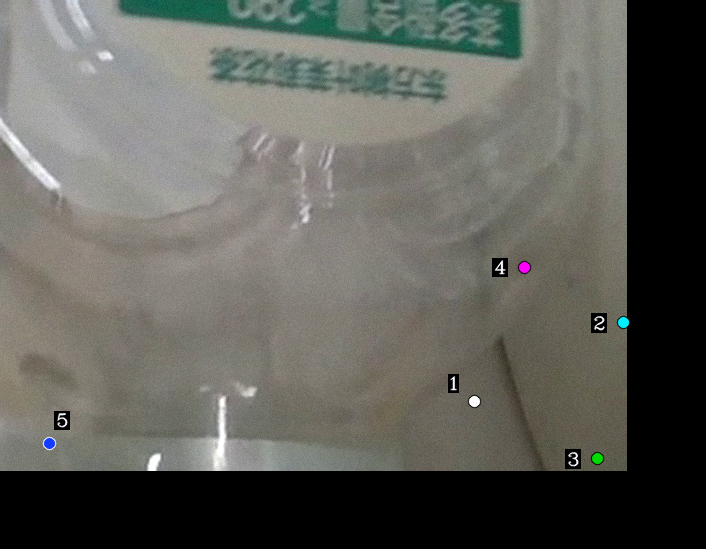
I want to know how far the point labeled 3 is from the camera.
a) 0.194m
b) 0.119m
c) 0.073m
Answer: b
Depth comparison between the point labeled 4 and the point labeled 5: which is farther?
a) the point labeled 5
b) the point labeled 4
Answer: b
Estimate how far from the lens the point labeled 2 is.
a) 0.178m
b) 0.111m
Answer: b
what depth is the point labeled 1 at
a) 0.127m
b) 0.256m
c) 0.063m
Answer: a
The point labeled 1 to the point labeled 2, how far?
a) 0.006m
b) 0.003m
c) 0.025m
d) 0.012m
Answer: c
